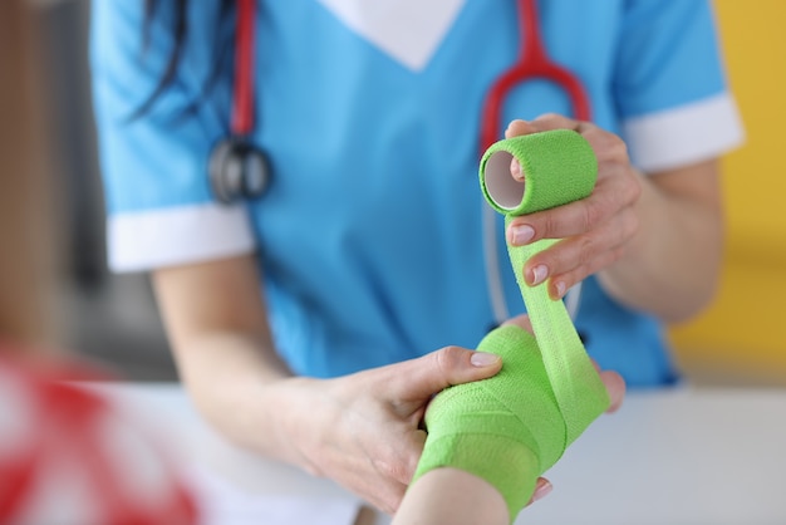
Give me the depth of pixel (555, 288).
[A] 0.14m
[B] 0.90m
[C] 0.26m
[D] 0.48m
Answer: [B]
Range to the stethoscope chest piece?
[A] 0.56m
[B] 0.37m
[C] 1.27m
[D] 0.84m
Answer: [C]
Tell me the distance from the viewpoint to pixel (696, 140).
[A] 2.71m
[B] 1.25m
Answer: [B]
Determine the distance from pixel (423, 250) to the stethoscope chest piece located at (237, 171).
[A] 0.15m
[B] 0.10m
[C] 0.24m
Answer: [A]
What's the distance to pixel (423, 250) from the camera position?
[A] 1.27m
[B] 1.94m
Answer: [A]
